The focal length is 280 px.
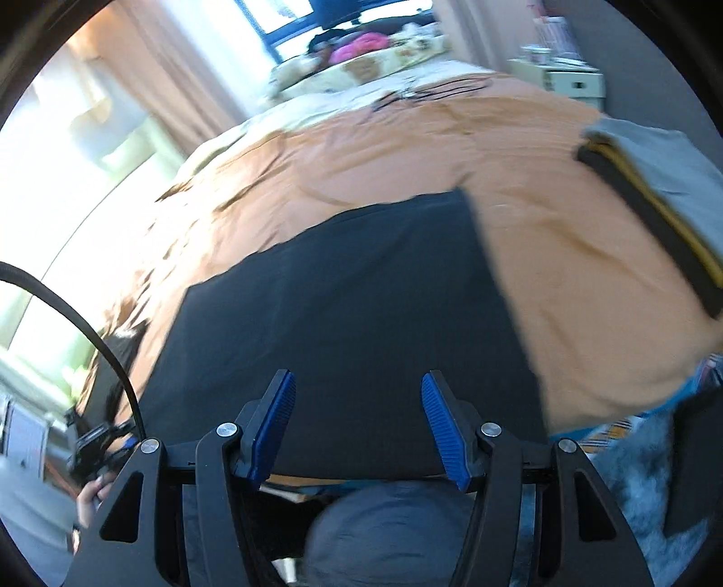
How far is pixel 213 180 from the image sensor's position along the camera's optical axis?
1046 mm

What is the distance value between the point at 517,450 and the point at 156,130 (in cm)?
199.9

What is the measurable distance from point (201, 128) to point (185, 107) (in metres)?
0.179

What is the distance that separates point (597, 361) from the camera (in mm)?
198

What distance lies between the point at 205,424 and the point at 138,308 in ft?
2.116

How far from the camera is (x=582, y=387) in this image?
0.637ft

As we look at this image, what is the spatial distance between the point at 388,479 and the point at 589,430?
0.190m

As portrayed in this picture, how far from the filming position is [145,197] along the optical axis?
45.75 inches

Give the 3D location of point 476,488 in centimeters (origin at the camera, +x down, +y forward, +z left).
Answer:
(5.1, 6.2, -3.2)

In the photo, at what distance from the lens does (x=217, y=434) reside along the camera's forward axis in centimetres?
7.2

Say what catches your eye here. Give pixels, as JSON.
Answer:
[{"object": "dark folded garment", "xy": [352, 316]}]

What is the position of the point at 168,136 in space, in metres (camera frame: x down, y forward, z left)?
(-0.999, 1.203, 1.140)

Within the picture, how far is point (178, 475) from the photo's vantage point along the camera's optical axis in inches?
2.41

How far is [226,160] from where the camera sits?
104.6 cm

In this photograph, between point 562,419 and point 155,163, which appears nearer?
point 562,419

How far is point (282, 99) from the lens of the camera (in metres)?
1.286

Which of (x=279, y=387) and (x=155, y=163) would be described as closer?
(x=279, y=387)

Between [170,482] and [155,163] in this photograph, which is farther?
[155,163]
